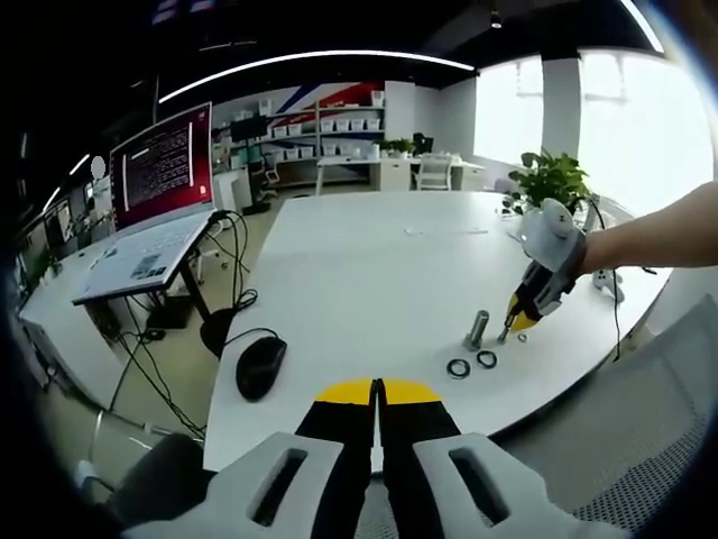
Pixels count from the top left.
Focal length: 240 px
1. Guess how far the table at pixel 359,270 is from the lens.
55.6 centimeters
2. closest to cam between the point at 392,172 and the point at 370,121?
the point at 392,172
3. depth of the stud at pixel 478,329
33.1 centimeters
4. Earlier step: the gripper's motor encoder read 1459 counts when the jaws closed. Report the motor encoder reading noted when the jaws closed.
1459 counts
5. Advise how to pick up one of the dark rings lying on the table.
Pinch it gently by its edge.
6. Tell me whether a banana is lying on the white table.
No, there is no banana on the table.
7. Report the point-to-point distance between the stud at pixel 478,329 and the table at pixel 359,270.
31.0 centimeters
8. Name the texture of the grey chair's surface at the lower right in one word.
Mesh
